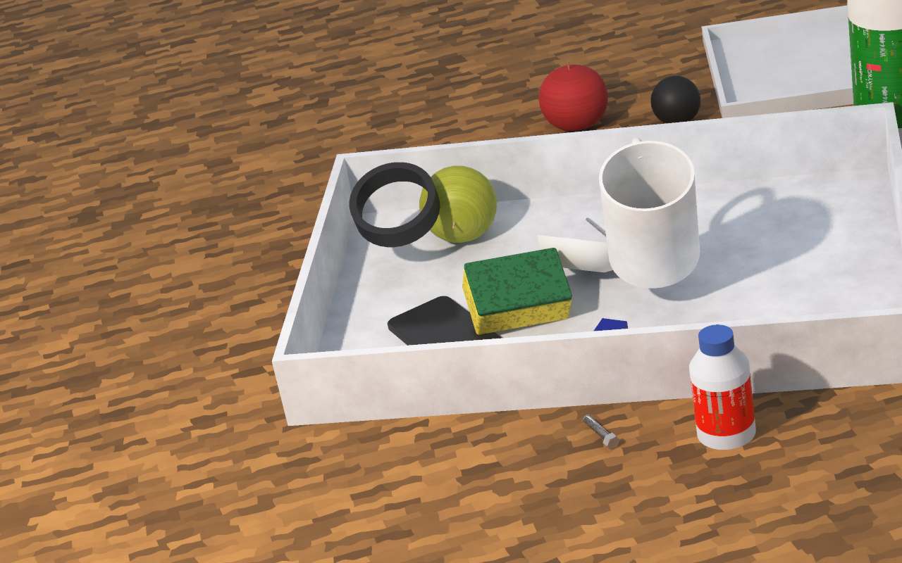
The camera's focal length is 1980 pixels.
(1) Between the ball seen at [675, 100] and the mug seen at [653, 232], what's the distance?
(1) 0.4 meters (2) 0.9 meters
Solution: (1)
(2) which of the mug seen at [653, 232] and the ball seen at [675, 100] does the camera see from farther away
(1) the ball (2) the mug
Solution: (1)
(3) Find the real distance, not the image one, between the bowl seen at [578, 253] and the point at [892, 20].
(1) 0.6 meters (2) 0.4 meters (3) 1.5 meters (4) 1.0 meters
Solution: (2)
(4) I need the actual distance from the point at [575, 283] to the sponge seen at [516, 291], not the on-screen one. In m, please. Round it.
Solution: 0.1 meters
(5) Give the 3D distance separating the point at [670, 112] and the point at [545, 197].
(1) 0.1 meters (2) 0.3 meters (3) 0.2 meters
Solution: (3)
